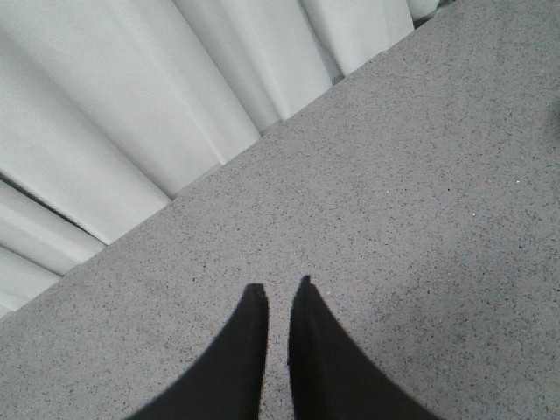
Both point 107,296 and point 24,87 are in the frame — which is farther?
point 107,296

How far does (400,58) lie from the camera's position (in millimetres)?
634

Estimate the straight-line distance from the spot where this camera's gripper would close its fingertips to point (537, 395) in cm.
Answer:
35.2

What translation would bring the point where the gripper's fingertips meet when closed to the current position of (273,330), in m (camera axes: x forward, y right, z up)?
(0.347, -0.007, -0.114)

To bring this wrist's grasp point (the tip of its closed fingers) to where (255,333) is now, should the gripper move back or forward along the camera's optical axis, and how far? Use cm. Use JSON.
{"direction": "back", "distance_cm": 2.4}

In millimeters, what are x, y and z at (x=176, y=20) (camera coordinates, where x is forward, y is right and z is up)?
(456, -110, 181)

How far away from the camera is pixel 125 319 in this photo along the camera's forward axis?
0.53 m

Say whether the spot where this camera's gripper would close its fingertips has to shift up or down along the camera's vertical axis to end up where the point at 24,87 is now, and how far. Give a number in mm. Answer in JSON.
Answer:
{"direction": "up", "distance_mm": 138}

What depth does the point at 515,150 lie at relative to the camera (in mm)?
494

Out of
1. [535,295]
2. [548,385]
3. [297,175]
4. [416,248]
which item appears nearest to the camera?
[548,385]

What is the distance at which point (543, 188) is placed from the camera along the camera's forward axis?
1.508ft

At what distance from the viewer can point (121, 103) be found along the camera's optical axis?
511 mm

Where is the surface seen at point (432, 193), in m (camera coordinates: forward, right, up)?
(0.496, 0.174, -0.001)

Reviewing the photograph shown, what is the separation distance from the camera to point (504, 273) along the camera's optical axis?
16.70 inches

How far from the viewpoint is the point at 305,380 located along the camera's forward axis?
0.09m

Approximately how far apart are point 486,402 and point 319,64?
0.45m

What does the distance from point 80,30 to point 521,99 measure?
50.8 cm

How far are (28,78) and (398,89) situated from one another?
1.469ft

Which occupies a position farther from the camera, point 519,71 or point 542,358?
point 519,71

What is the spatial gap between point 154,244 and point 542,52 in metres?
0.56

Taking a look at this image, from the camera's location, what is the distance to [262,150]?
0.62 metres

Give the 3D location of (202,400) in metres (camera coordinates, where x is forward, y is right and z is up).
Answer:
(0.065, -0.012, -0.031)

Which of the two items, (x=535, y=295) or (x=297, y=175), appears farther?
(x=297, y=175)

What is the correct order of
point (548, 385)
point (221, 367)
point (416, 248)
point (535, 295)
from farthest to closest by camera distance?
1. point (416, 248)
2. point (535, 295)
3. point (548, 385)
4. point (221, 367)

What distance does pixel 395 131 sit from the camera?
56.1 cm

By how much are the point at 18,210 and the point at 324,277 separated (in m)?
0.35

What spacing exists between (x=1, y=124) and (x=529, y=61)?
0.62 m
